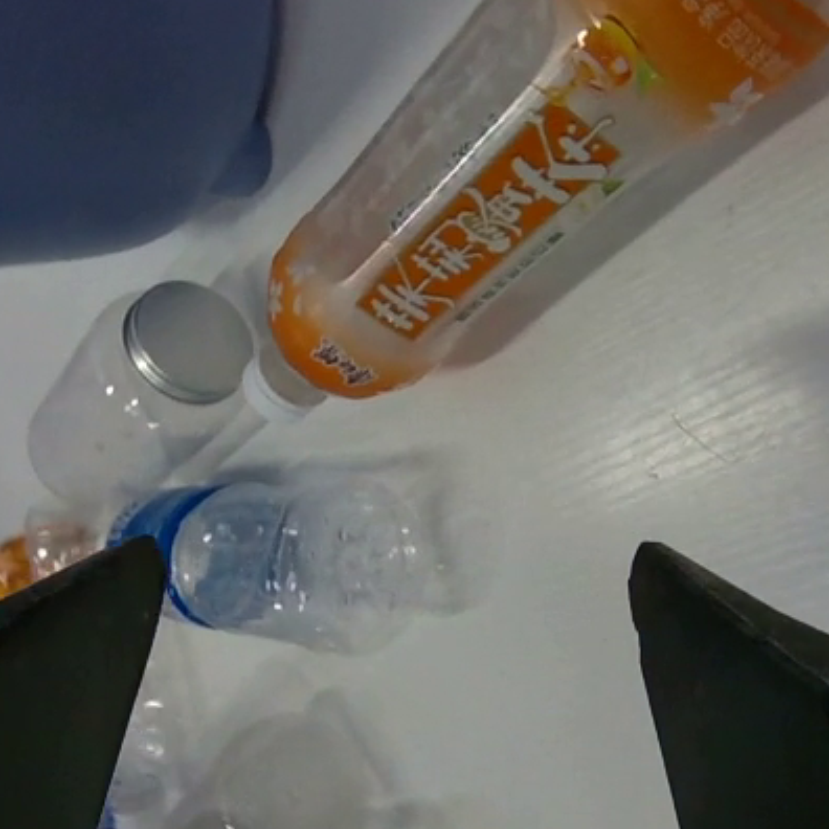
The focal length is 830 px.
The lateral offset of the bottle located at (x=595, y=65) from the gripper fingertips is 0.040 metres to the right.
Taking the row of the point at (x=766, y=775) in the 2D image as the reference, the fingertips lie above it.
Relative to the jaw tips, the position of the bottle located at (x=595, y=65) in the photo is higher.
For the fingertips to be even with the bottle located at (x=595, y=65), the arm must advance 0.086 metres.
